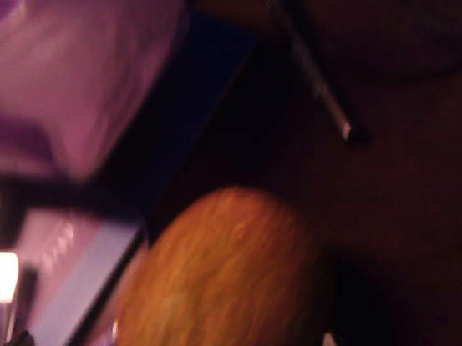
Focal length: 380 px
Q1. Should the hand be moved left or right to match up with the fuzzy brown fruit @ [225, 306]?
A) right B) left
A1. A) right

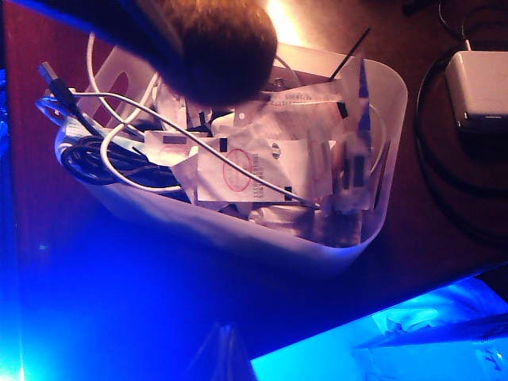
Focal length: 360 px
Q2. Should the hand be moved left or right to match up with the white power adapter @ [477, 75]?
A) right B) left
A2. A) right

